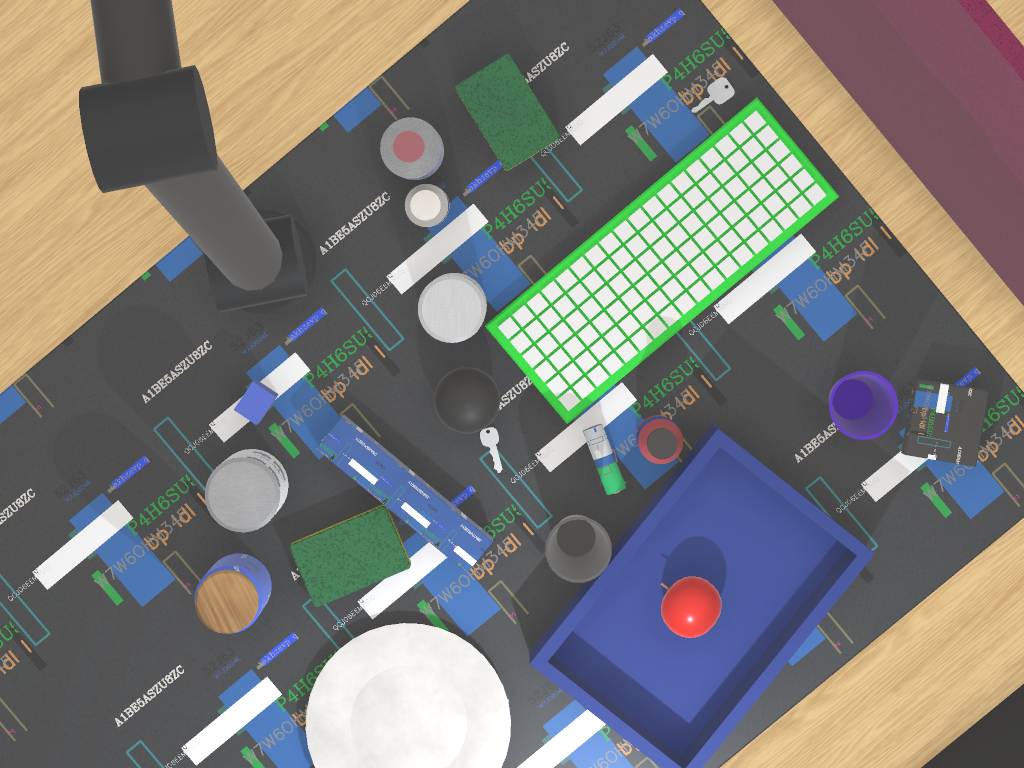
Question: From this vantage point, how far off is the can @ 452,307? Write numbers in words.
Answer: Two hundred seventy-five centimetres.

Question: How far does the spot at pixel 866,614 sit from the box @ 945,422? Write numbers in words.
Answer: Twenty-one centimetres.

Question: camera to the spot at pixel 339,691 distance pls
Write numbers in words.
Answer: Two hundred eighty-nine centimetres.

Question: How far is the spot at pixel 339,691 located from the sponge @ 507,112? Write numbers in words.
Answer: Sixty-one centimetres.

